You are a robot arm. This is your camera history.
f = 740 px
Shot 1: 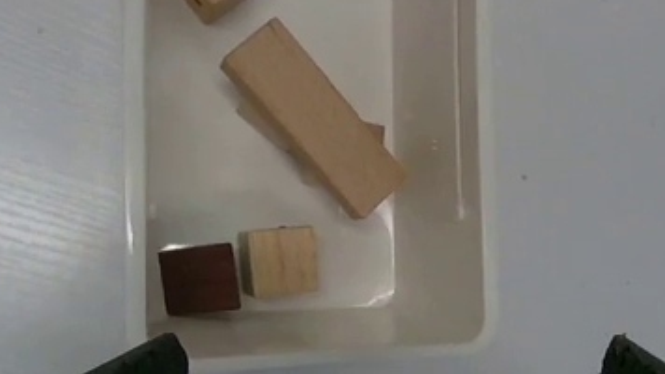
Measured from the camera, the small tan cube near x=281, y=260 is 32.3 centimetres away.
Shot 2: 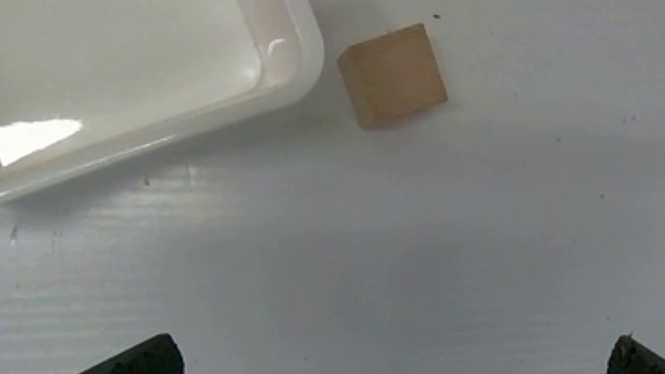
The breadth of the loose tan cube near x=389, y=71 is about 3.6 centimetres.
